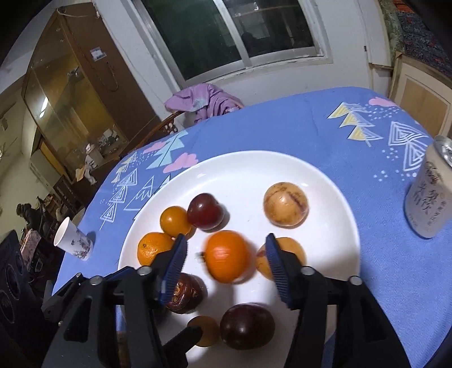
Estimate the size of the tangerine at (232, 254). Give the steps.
Actual span ≈ 3.5 cm
Edge pixels: (205, 263), (248, 249)
Apparent span = √((248 − 205)² + (263 − 249)²) = 45 px
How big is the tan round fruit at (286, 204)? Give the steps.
Actual span ≈ 4.1 cm
Edge pixels: (286, 182), (286, 226)
Apparent span = 226 − 182 = 44 px
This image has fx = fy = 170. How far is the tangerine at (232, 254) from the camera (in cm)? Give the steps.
Depth = focal length × actual span ÷ apparent span = 170 × 3.5 ÷ 45 = 13.2 cm
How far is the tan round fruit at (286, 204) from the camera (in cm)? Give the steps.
Depth = focal length × actual span ÷ apparent span = 170 × 4.1 ÷ 44 = 15.8 cm
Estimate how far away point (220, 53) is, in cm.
95.4
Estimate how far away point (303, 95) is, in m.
0.340
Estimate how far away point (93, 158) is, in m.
1.004
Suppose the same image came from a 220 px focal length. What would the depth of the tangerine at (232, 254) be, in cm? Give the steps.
Depth = focal length × actual span ÷ apparent span = 220 × 3.5 ÷ 45 = 17.1 cm
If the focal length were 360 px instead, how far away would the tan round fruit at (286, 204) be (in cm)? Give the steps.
Depth = focal length × actual span ÷ apparent span = 360 × 4.1 ÷ 44 = 33.5 cm
